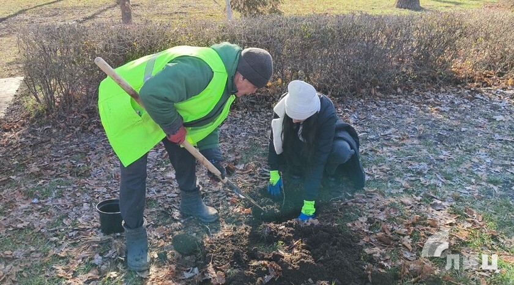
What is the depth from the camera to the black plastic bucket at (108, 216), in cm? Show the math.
Edge pixels: (106, 199), (113, 233)
Physical span across the line of sight ≈ 33.0 cm
Span in pixels = √((113 − 106)² + (233 − 199)²) = 35 px
Focal length ≈ 390 px
Depth = focal length × physical span / span in pixels = 390 × 33.0 / 35 = 367.7 cm
